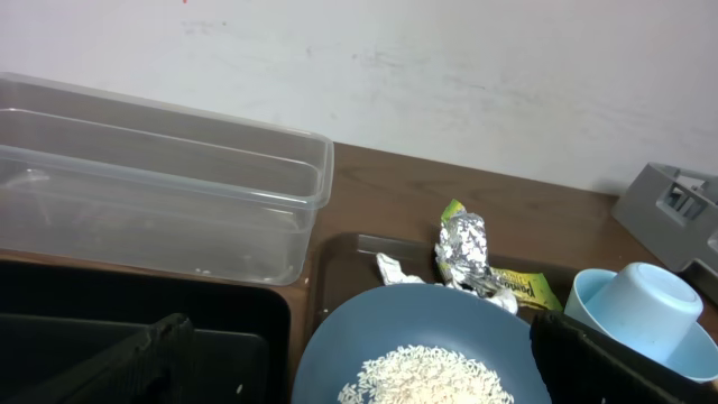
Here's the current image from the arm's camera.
**Question:** how far away is the spot at pixel column 269, row 49 from the camera in this shot
No need to be exact.
**Answer:** around 54 cm

**Question:** How far is the spot at pixel column 522, row 239 from where the picture was taken? No need to be exact.
**Answer:** around 49 cm

**Question:** Estimate depth: the spot at pixel column 663, row 339. No need to be exact.
**Answer:** around 29 cm

**Question:** How far does the spot at pixel column 199, row 140 lie from the point of view of this shot? No need to be exact.
**Answer:** around 36 cm

**Question:** How far off is the spot at pixel column 665, row 119 from whoever took this picture? No need to be exact.
**Answer:** around 63 cm

**Question:** Tell me the distance from the camera to the spot at pixel column 164, row 19. No need to be exact.
**Answer:** around 51 cm

